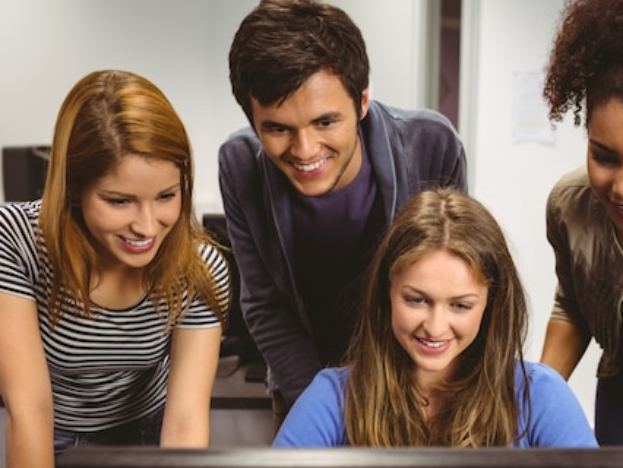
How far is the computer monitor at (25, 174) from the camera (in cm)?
376.6
